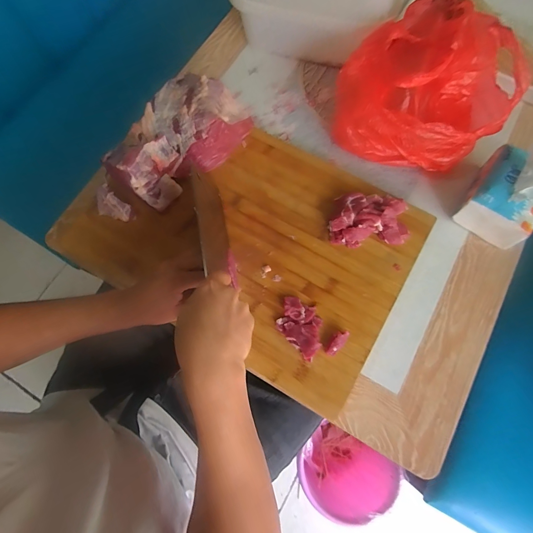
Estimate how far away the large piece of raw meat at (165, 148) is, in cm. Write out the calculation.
Endpoints: (227, 88), (101, 215)
Real span ≈ 27.7 cm
Span in the image = sqrt((227 - 101)^2 + (215 - 88)^2) = 179 px
Focal length ≈ 310 px
Depth = focal length * real span / span in the image = 310 * 27.7 / 179 = 48.0 cm
